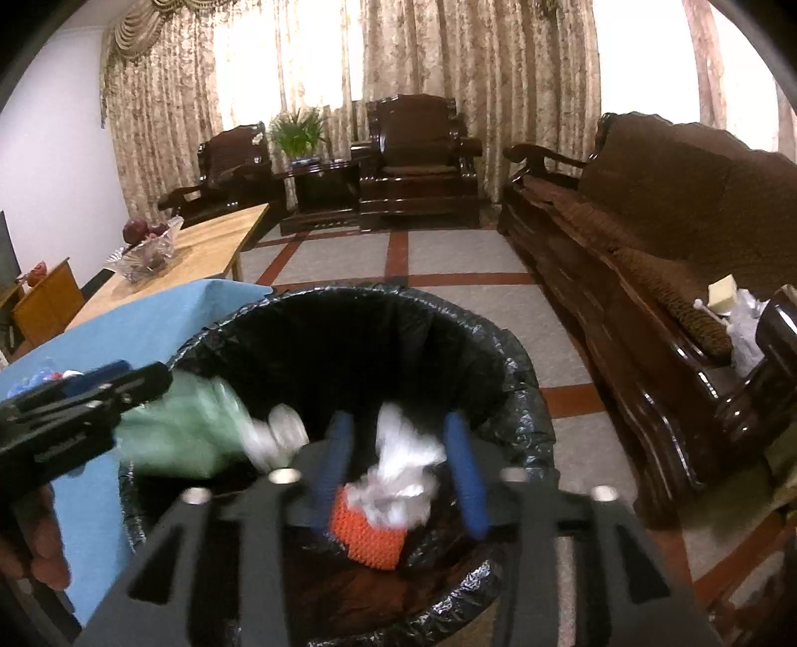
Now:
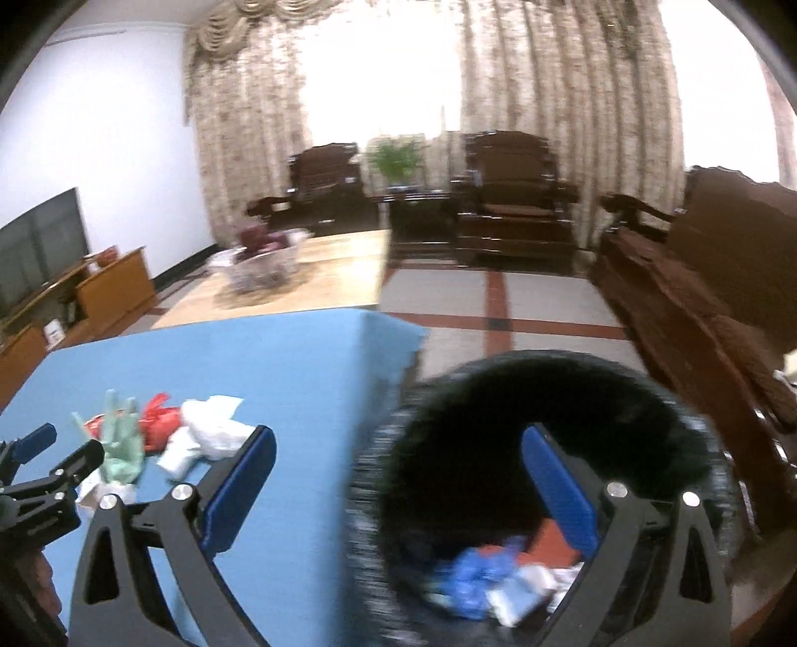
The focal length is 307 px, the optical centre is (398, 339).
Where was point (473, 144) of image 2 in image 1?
[375, 110]
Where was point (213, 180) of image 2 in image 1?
[130, 179]
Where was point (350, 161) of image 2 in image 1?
[253, 141]
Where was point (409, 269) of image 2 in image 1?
[315, 239]
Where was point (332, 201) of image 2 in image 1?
[237, 183]
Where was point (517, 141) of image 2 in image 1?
[421, 103]
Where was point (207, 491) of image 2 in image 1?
on the gripper
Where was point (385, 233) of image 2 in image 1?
[264, 207]
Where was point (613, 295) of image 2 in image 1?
[520, 243]
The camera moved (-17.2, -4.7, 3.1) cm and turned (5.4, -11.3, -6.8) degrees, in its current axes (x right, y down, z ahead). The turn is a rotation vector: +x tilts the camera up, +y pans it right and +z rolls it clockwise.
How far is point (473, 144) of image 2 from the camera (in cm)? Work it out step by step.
Match in image 1: (375, 110)
Lens distortion: too large to triangulate
Estimated depth ~ 208.2 cm
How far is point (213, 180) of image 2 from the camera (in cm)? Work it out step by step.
Match in image 1: (130, 179)
Lens distortion: too large to triangulate
Estimated depth ~ 287.6 cm
